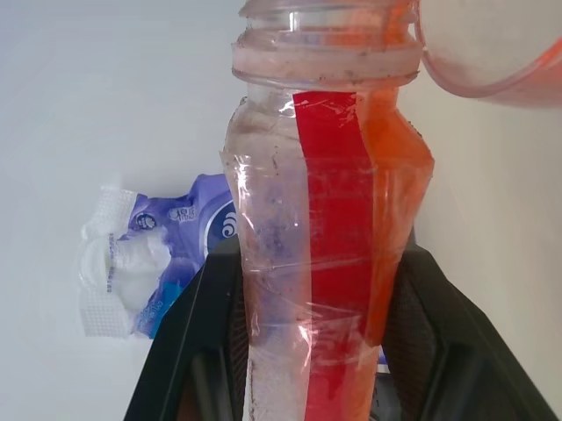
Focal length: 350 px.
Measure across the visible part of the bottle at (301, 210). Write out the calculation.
Physical size: about 3.5 cm
Edges: (236, 210), (416, 210)
Apparent size = 416 - 236 = 180 px
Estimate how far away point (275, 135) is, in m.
0.066
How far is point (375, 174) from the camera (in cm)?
6.1
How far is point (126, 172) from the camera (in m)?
0.562
